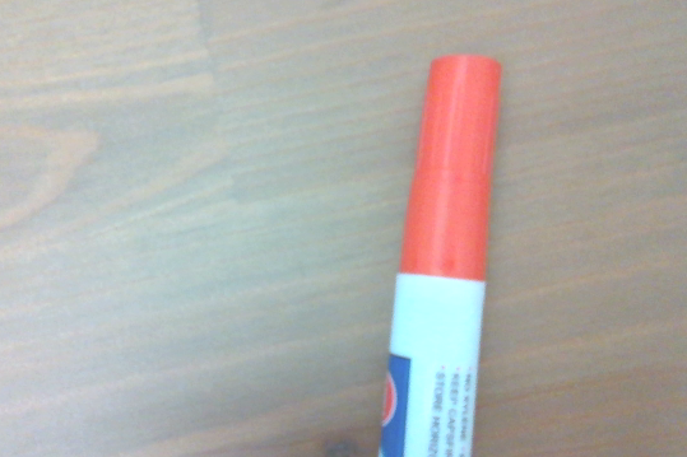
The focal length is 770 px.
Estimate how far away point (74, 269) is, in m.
0.150
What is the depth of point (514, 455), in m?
0.145
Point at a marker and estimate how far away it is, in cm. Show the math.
Location: (425, 455)
Edge pixels: (396, 291), (483, 298)
Apparent size = sqrt((483 - 396)**2 + (298 - 291)**2) = 87 px
Physical size ~ 1.5 cm
Depth = focal length * physical size / apparent size = 770 * 1.5 / 87 = 13.3 cm
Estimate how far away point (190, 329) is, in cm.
14.9
